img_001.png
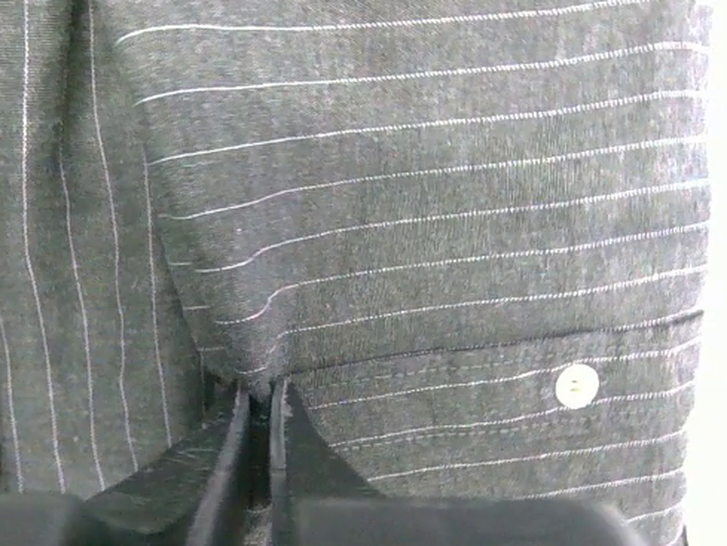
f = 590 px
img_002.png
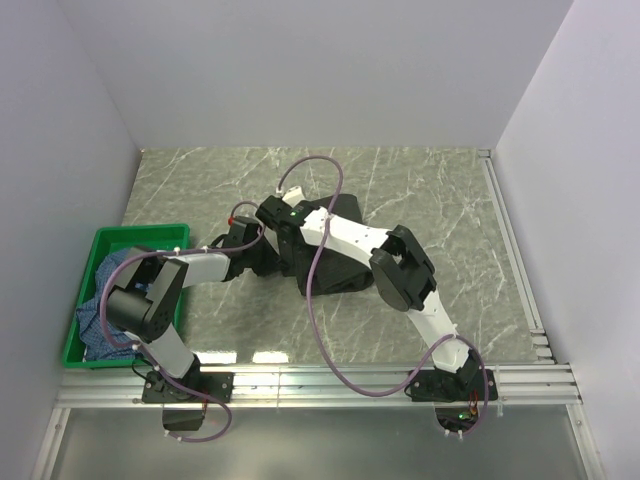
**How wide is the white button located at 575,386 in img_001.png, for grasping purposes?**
0.011 meters.

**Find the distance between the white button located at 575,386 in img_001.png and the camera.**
0.157 meters.

